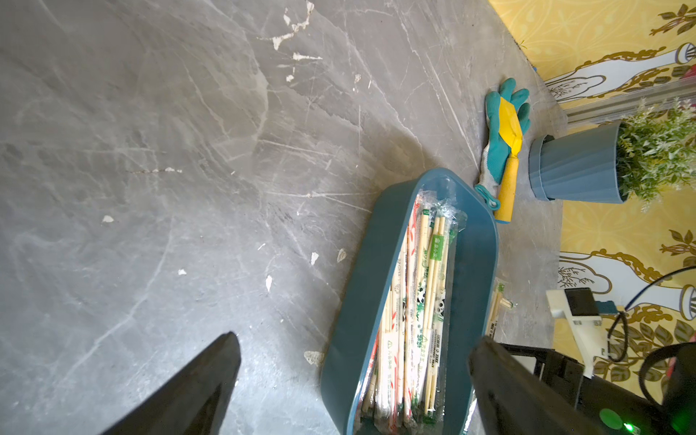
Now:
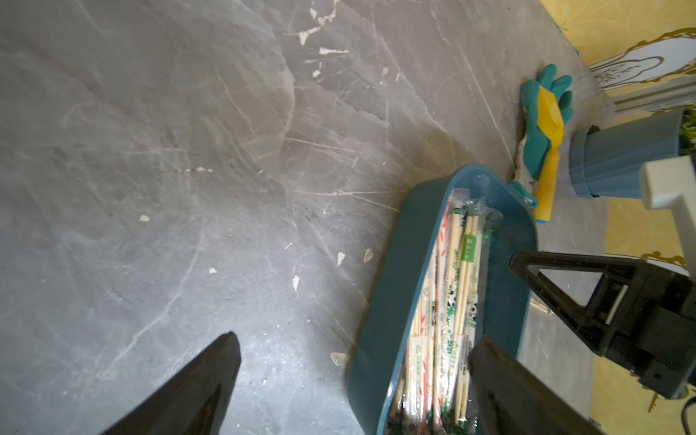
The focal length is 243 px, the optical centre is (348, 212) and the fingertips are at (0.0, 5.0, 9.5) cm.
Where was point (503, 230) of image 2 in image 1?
[468, 230]
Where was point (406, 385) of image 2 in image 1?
[378, 380]
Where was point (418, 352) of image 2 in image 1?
[389, 347]
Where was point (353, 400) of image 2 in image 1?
[327, 397]
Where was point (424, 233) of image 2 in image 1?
[393, 234]
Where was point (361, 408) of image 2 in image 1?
[334, 405]
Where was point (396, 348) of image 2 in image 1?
[365, 344]
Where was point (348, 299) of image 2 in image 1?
[322, 298]
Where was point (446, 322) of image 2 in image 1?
[416, 317]
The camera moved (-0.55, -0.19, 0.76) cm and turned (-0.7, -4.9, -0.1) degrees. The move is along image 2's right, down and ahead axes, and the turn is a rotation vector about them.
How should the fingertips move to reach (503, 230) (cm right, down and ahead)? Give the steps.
Same point in image 1: (468, 230)
Lens distortion: small
Corrected for the turn = (468, 230) rotated by (0.7, 4.9, 0.1) degrees = (495, 228)
Disparity in x = 495 - 503 = -8 px, too small to triangulate
Estimated depth ~ 27.4 cm
Right of the camera = (x - centre x) * depth / focal length = (503 - 348) * 27.4 / 243 = 17.5 cm
Down from the camera = (y - centre y) * depth / focal length = (230 - 212) * 27.4 / 243 = 2.0 cm
Offset = (right, down, depth) - fingertips = (17.5, 2.0, 27.4) - (0.0, 5.0, 9.5) = (17.5, -3.0, 17.9) cm
Would the fingertips close on that exact spot? no
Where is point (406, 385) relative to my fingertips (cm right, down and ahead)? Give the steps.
Same point in image 1: (378, 380)
Lens distortion: small
Corrected for the turn = (378, 380) rotated by (0.7, 4.9, 0.1) degrees = (399, 378)
Disparity in x = 399 - 406 = -7 px, too small to triangulate
Estimated depth ~ 22.4 cm
Right of the camera ~ 5.3 cm
Down from the camera ~ 15.0 cm
Offset = (right, down, depth) - fingertips = (5.3, 15.0, 22.4) - (0.0, 5.0, 9.5) = (5.3, 10.0, 12.9) cm
Would the fingertips close on that exact spot? no
